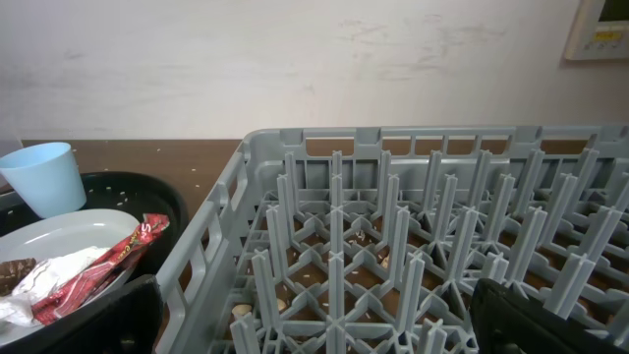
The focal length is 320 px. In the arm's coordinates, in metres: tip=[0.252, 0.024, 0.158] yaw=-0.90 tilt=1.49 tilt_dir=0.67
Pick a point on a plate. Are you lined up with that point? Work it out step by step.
Plate: at (53, 237)
Where the gripper would land, going straight down: below the image
Error right in the image ≈ -0.320 m
Error up in the image ≈ 0.229 m
Image right, in the arm's axes = (cos(yaw), sin(yaw)) = (cos(-0.90), sin(-0.90)) = (0.622, -0.783)
Image up, in the arm's axes = (-sin(yaw), cos(yaw)) = (0.783, 0.622)
Move = error right × image right + error up × image up = -0.320 × (0.622, -0.783) + 0.229 × (0.783, 0.622) = (-0.020, 0.393) m
Target = tip + move = (0.252, 0.024) + (-0.020, 0.393) = (0.232, 0.417) m
Distance to move = √((-0.020)² + 0.393²) = 0.394 m
Lined up (within 0.02 m)? 0.394 ≥ 0.02, so no
